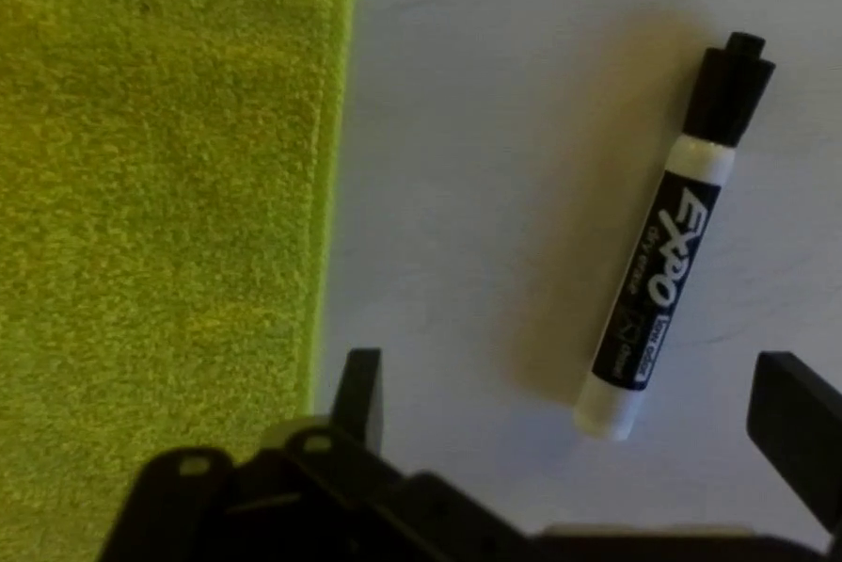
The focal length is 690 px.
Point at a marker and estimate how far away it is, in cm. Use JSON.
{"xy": [734, 72], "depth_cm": 18.3}
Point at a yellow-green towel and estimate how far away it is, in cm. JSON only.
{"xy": [90, 77], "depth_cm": 18.3}
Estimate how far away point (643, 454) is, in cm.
24.3
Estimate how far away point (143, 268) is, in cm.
20.3
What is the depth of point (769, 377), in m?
0.15
